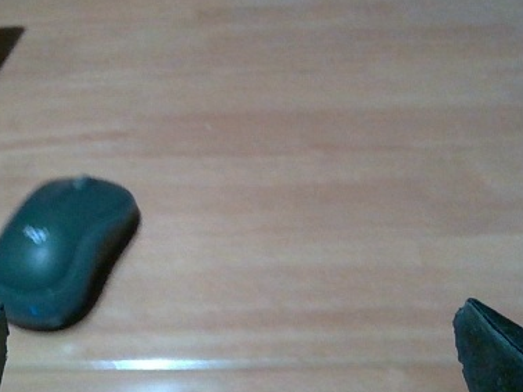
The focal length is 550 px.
What's the range from the camera to the mouse at pixel (60,251)? No need to be exact.
=> 26 centimeters
Planning a pinch grasp on the mouse at pixel (60,251): how wide is it? No need to be exact.
=> 6 centimeters
How long does the mouse at pixel (60,251) measure from end to end? No need to be exact.
=> 9 centimeters
